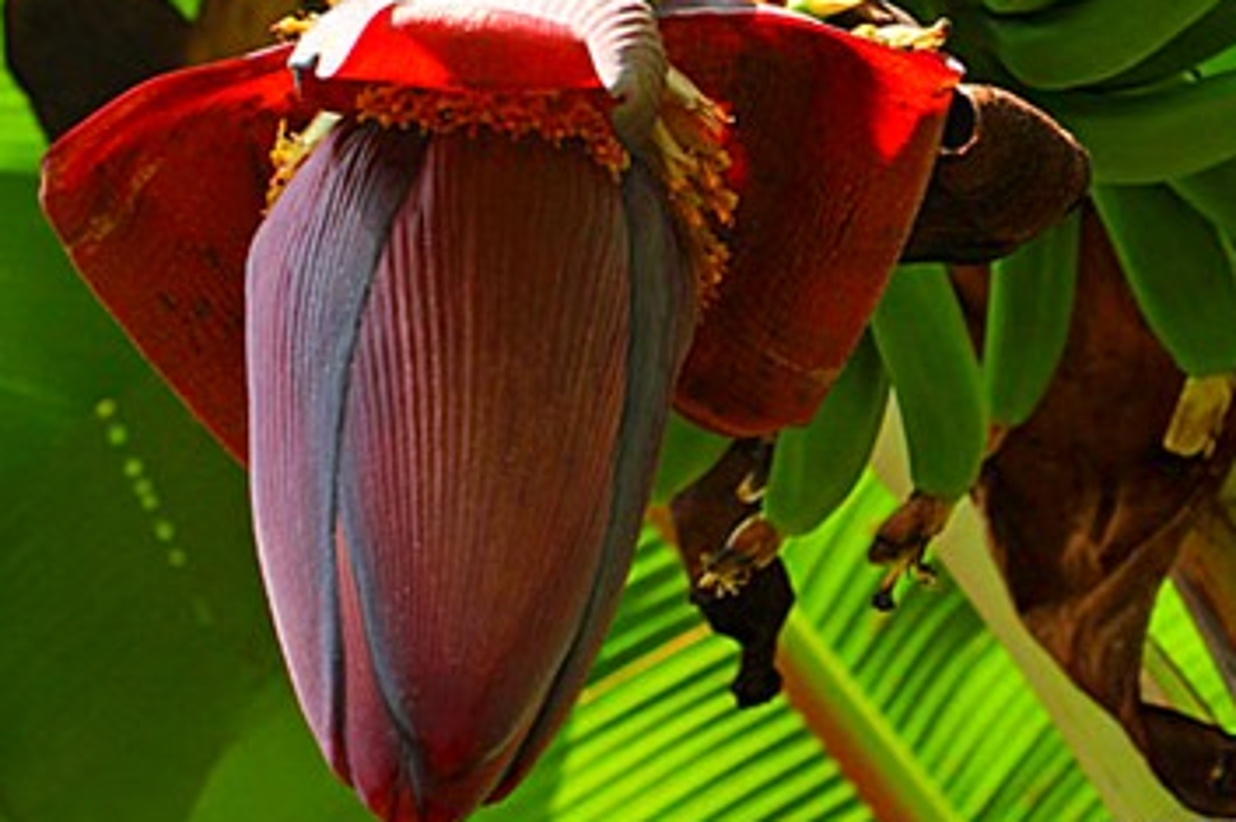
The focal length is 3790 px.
Input: For the log: distance between the banana flower seen at x=484, y=253 and the brown dried leaf seen at x=1111, y=522?
Output: 12.6 inches.
Input: For the log: distance between pixel x=1111, y=131 and pixel x=642, y=417?
Output: 9.3 inches.
Input: For the log: distance between pixel x=884, y=152 and pixel x=124, y=50?
Output: 27.5 inches.
Input: Is the distance from the camera to the brown dried leaf seen at x=1111, y=522 greater than the distance to the banana flower?
Output: Yes.
